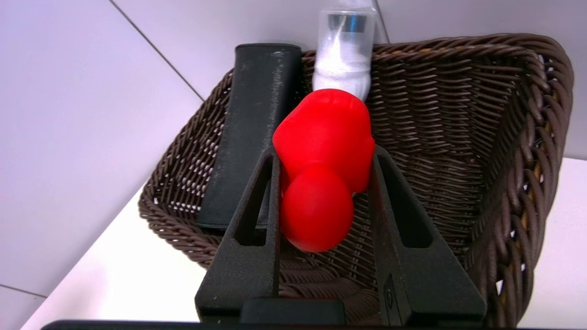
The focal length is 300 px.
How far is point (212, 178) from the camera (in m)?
0.246
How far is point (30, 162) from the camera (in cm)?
40.2
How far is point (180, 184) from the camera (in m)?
0.298
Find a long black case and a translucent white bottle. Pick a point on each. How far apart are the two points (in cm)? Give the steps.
Long black case: at (256, 114), depth: about 24.9 cm
Translucent white bottle: at (343, 50), depth: about 20.5 cm
Difference in the image plane: about 7.6 cm
Depth difference = 24.9 - 20.5 = 4.4 cm
Distance = sqrt(difference in the image plane^2 + depth difference^2) = sqrt(7.6^2 + 4.4^2) = 8.8 cm
